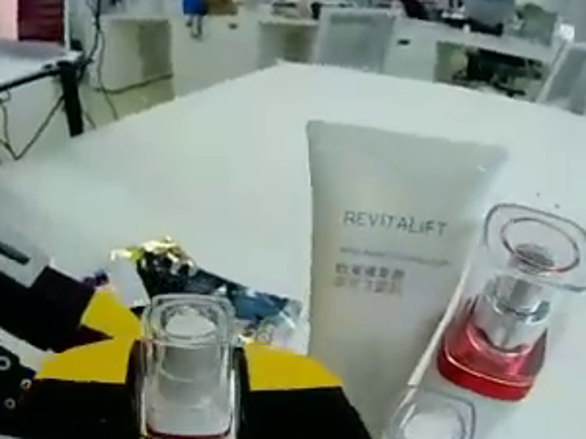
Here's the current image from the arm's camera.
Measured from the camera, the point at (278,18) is 96.3 in away.
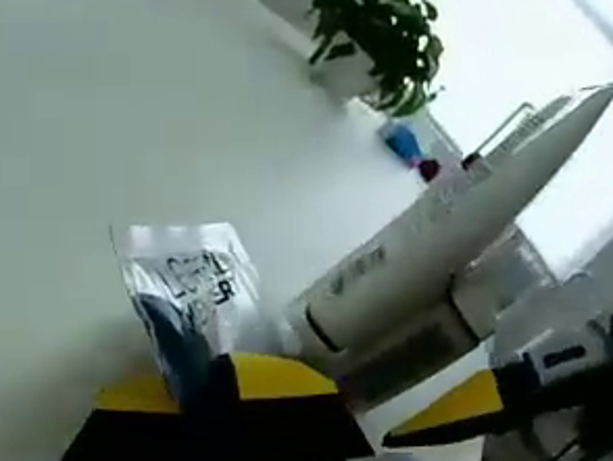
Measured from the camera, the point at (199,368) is 3.8 in away.
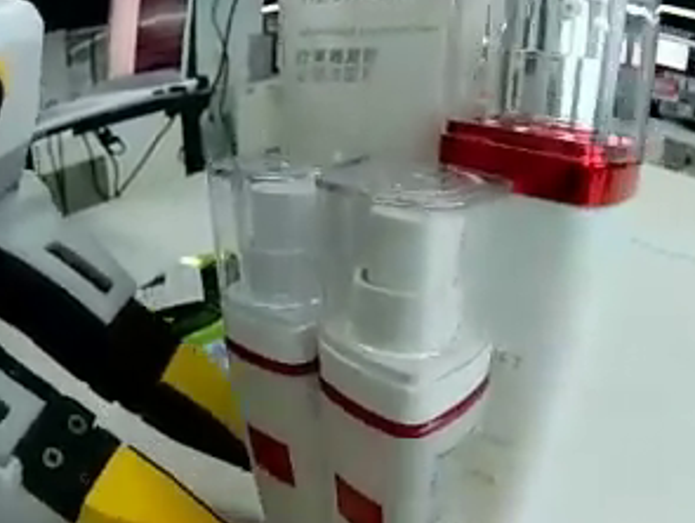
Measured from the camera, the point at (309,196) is 3.4 in away.
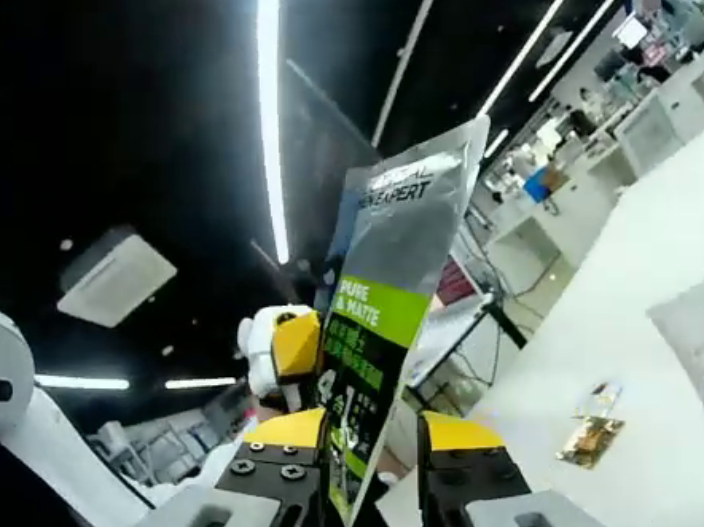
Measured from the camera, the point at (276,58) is 71.0 in away.
